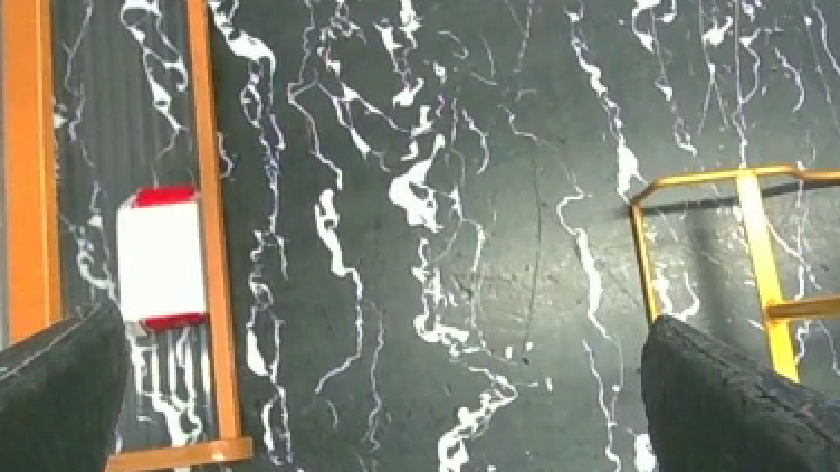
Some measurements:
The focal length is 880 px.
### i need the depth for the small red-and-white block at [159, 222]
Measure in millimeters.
502 millimeters

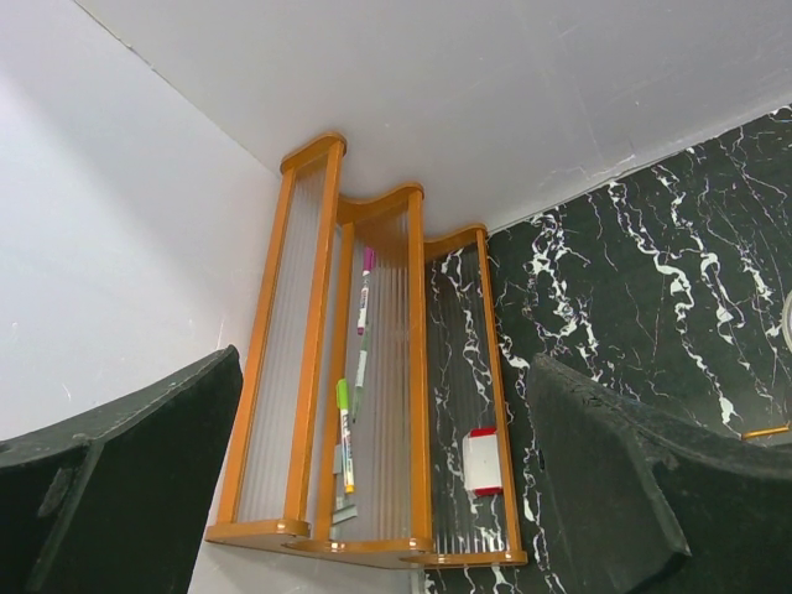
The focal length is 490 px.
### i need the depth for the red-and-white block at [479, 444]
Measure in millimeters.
617 millimeters

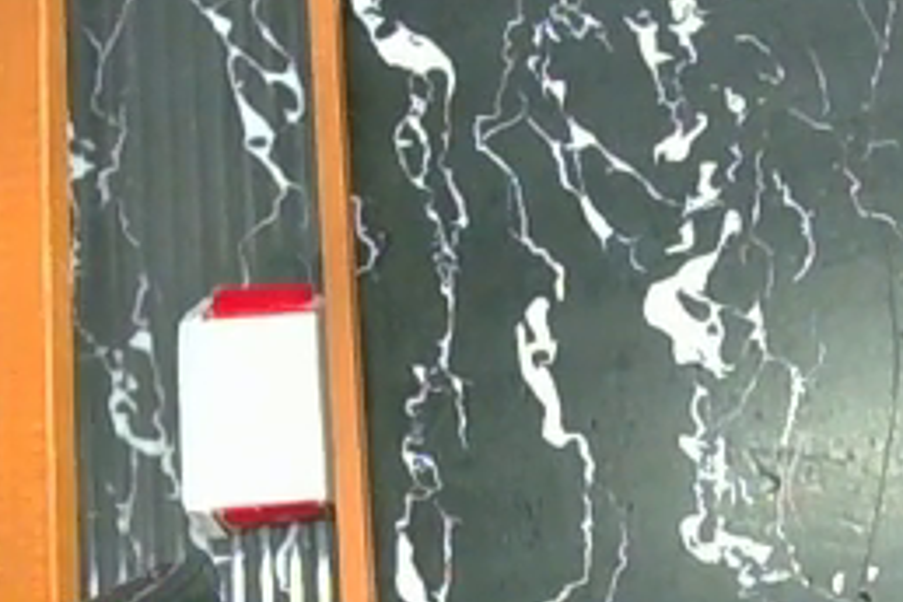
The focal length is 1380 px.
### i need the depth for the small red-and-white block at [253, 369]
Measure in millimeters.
459 millimeters

